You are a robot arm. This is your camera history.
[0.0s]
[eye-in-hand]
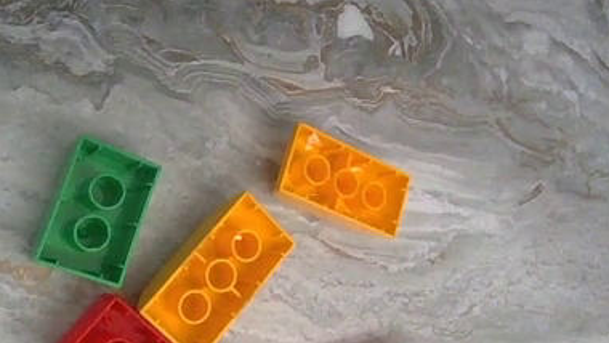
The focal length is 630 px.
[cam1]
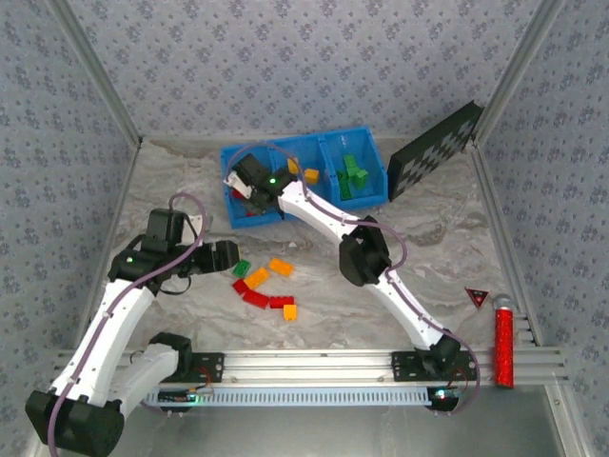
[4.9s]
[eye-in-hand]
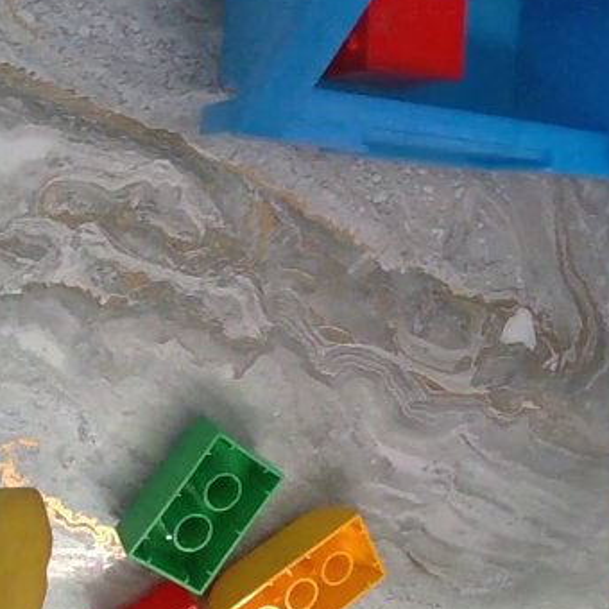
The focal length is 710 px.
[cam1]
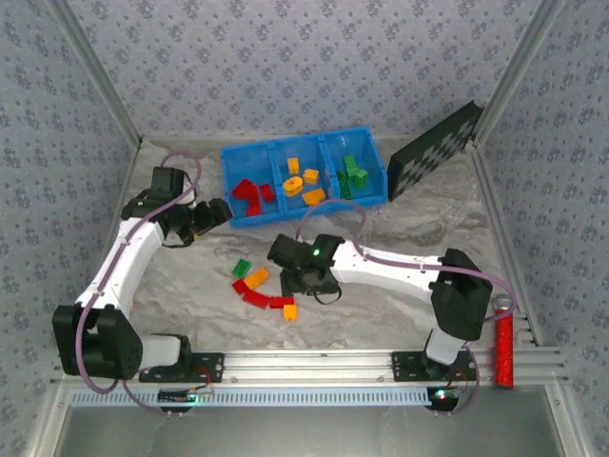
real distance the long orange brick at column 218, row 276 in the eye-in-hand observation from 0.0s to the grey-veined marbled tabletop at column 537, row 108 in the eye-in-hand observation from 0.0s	9.1 inches
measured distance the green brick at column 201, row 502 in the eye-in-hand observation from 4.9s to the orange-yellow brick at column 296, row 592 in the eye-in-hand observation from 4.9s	2.2 inches
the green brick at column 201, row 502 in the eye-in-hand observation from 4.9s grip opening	1.5 inches
